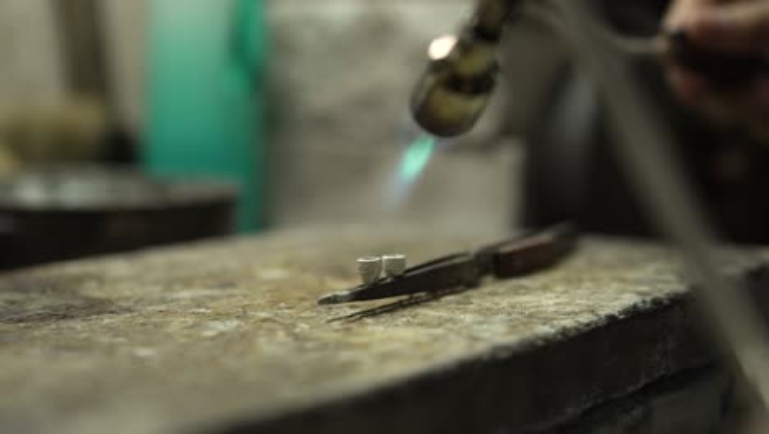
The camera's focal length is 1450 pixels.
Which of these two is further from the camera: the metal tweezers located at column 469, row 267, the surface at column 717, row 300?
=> metal tweezers located at column 469, row 267
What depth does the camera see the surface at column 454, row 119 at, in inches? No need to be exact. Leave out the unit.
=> 28
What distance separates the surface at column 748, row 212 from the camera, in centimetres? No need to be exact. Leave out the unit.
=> 105
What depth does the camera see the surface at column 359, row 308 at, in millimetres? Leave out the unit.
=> 660
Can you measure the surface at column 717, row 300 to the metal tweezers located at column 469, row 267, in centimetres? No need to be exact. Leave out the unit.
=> 16
